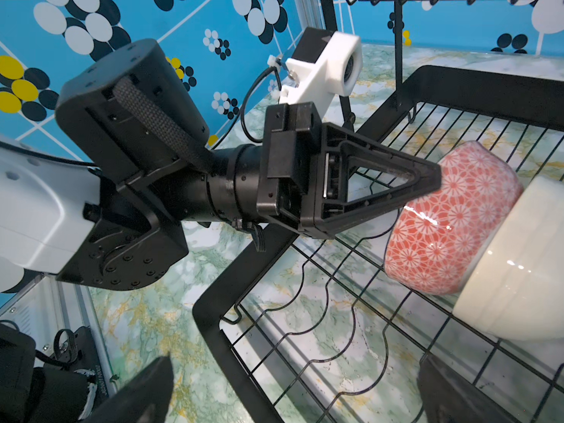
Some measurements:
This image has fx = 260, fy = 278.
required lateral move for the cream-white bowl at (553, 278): right
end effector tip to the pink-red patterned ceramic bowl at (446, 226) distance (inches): 5.5
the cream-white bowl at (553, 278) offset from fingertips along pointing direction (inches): 2.3
